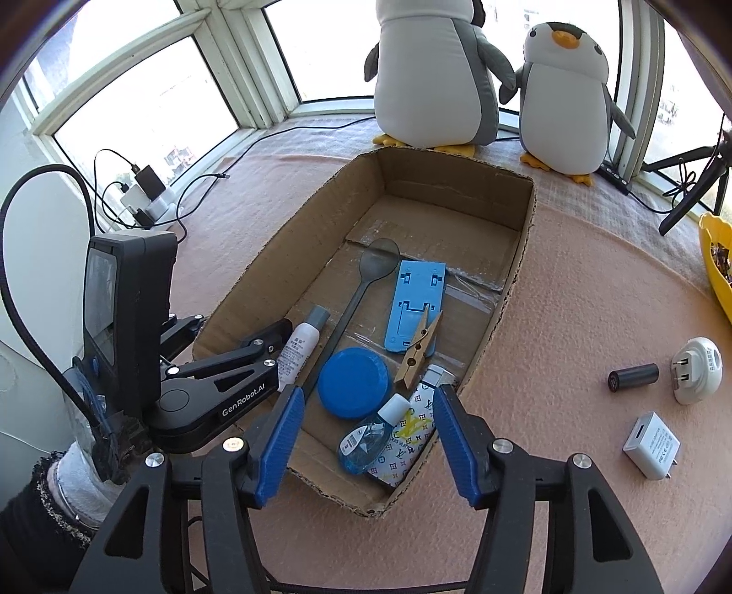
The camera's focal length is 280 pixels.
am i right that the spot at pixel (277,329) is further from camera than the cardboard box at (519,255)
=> yes
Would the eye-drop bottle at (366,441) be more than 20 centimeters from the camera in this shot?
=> no
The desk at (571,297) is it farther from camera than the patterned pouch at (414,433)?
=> yes
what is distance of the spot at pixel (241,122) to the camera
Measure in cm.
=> 51.0 centimeters
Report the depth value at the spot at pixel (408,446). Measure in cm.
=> 15.9 centimeters
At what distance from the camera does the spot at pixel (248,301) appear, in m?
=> 0.208 meters
